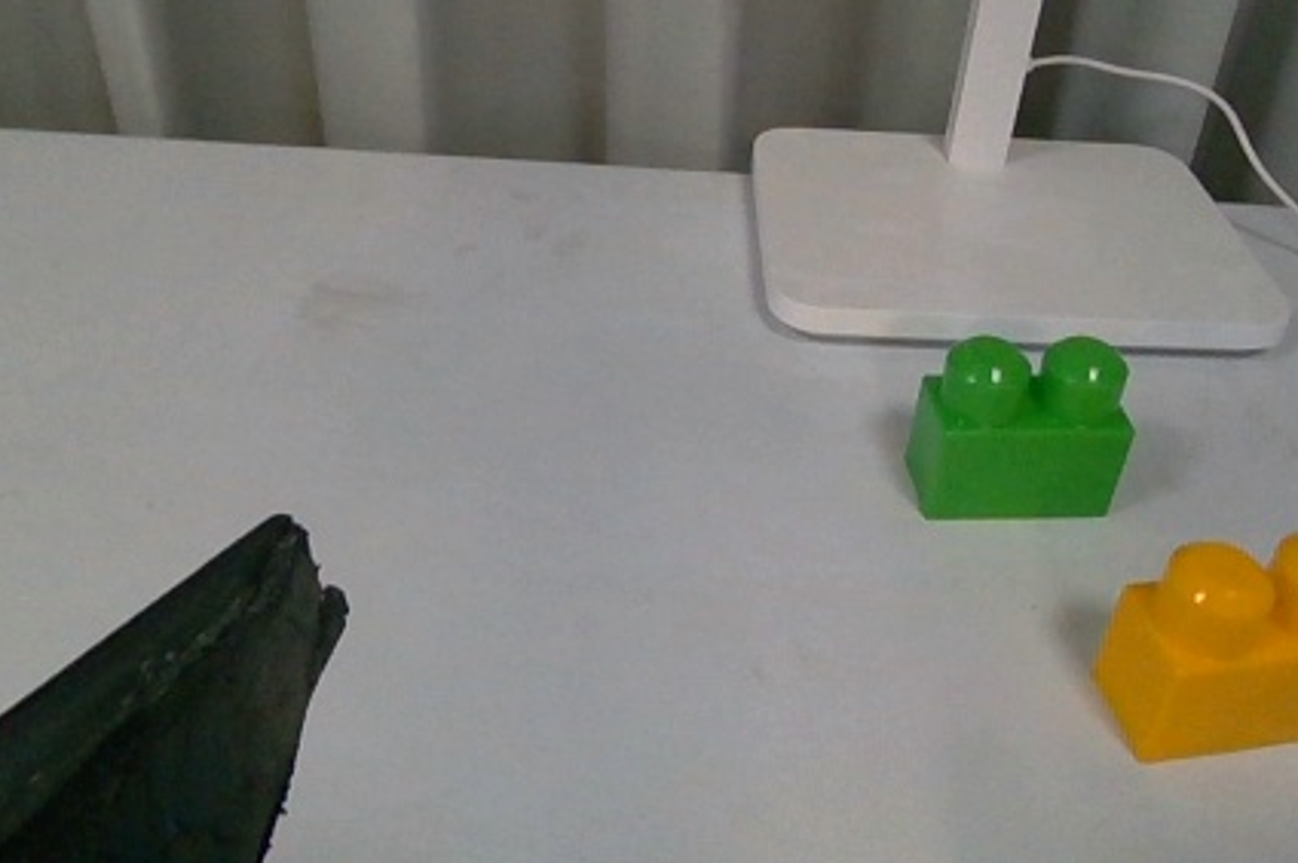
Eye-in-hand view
- Distance from camera: which is greater, the green brick or the yellow block?
- the green brick
- Would you mind estimating how wide the green brick is? [mm]
- approx. 70 mm
- Along the viewing direction, how far away is the lamp stand? [mm]
- approx. 540 mm
